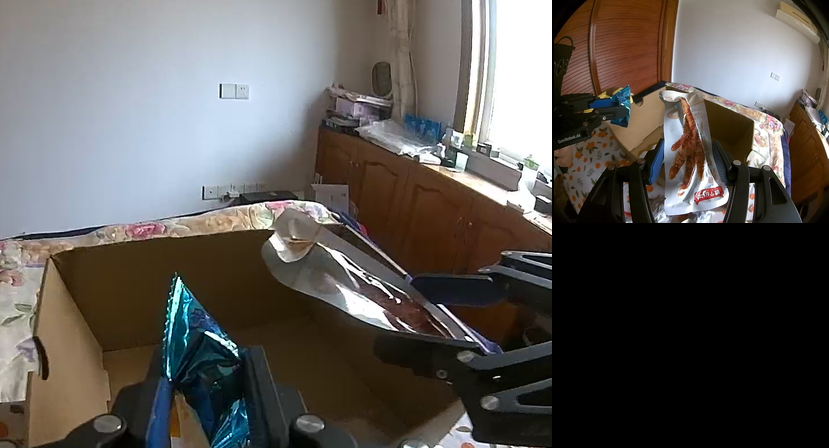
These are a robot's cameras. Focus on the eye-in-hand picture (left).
the crumpled blue foil snack packet @ (201, 345) depth value (cm):
10
deeper object, the open cardboard box @ (75, 305) vs the spot at pixel (198, 129):
spot at pixel (198, 129)
depth to the spot at pixel (395, 254) (cm):
178
the spot at pixel (326, 273) ↔ the open cardboard box @ (75, 305) distance (cm):
23
